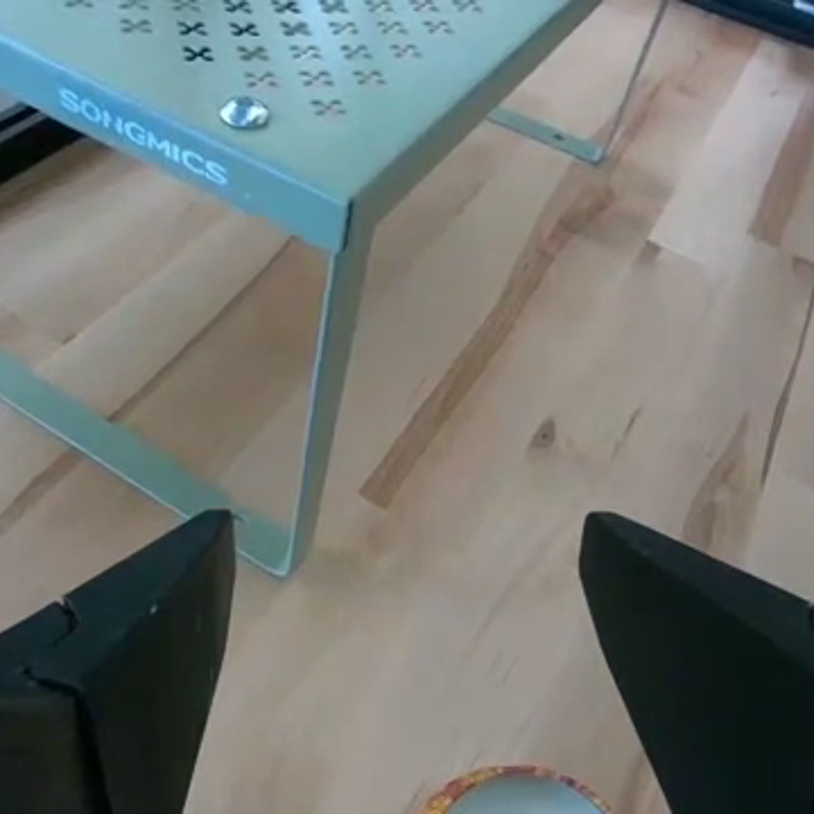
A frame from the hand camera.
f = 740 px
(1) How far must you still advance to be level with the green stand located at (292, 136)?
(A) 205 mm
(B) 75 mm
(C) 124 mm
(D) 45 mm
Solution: (D) 45 mm
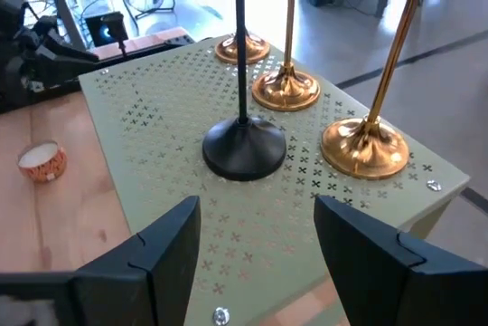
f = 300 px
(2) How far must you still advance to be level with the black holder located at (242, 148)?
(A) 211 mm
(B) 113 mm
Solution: (B) 113 mm
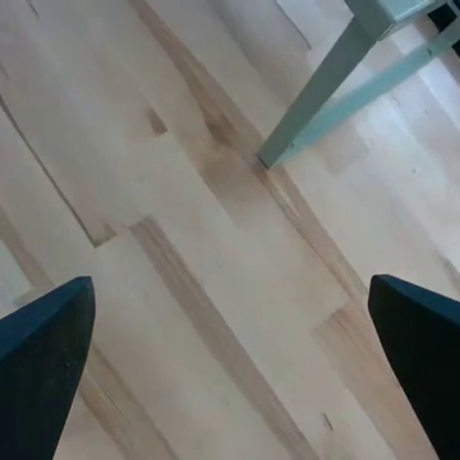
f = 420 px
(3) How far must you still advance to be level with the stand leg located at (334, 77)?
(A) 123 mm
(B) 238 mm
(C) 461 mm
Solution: (A) 123 mm
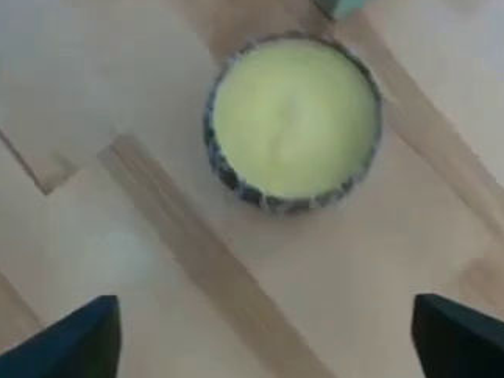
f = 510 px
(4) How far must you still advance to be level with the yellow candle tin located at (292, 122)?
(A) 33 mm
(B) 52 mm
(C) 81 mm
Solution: (C) 81 mm
